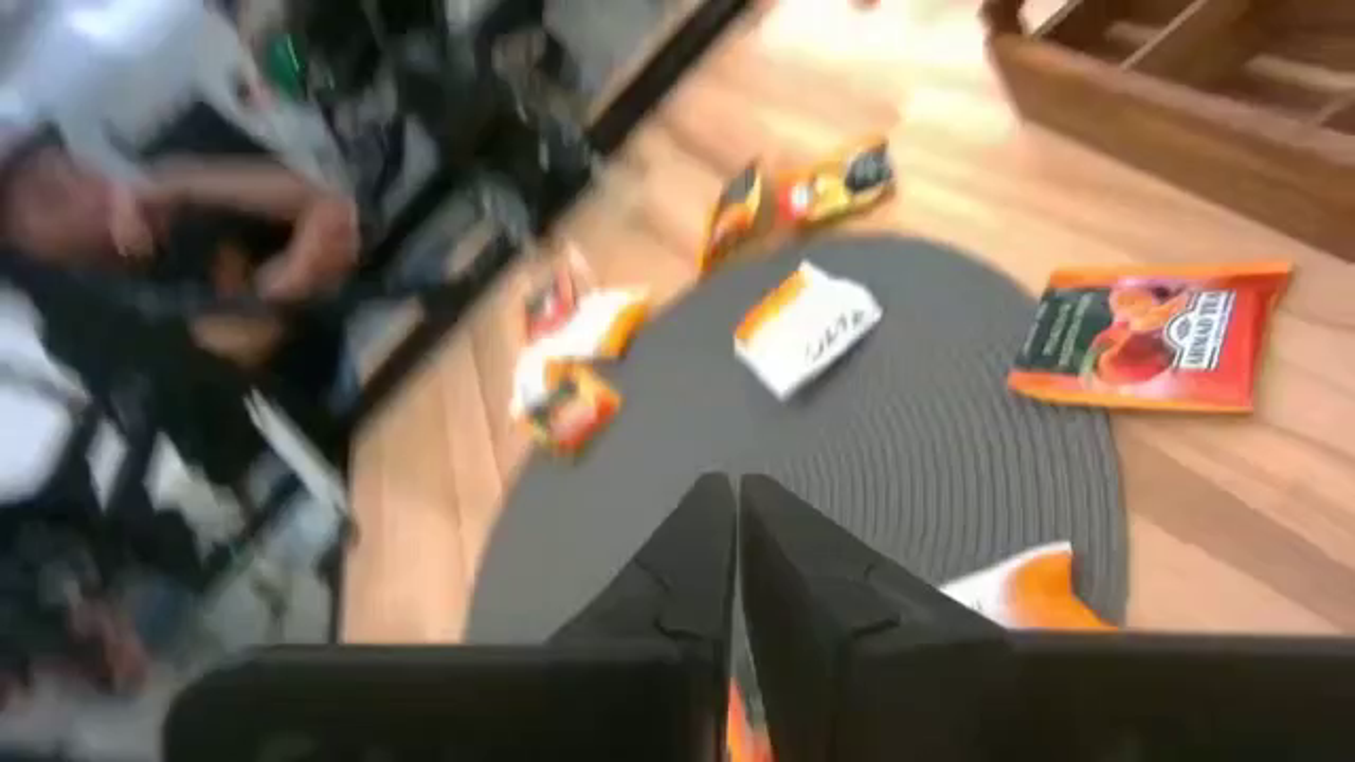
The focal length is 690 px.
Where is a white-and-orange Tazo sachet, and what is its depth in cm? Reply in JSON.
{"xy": [816, 316], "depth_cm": 35.8}
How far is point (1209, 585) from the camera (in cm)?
20.1
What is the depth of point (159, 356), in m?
0.663
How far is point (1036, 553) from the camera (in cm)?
23.3
